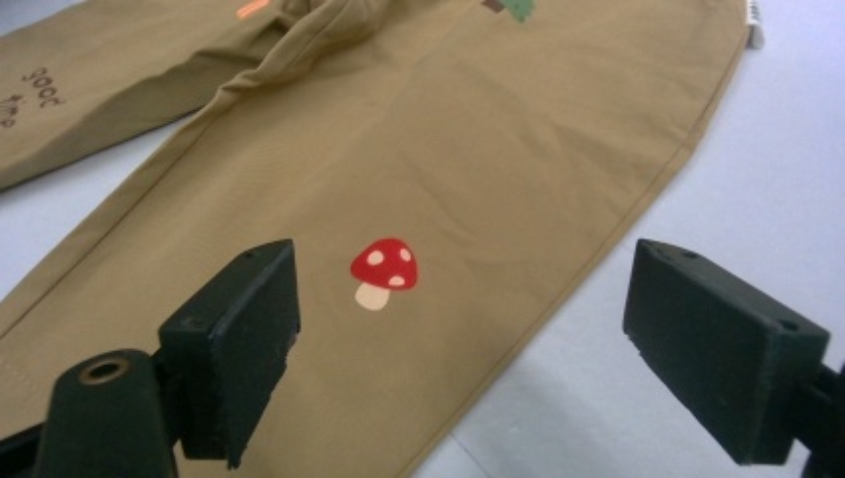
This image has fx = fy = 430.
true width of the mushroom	0.024 meters
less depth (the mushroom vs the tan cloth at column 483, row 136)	the mushroom
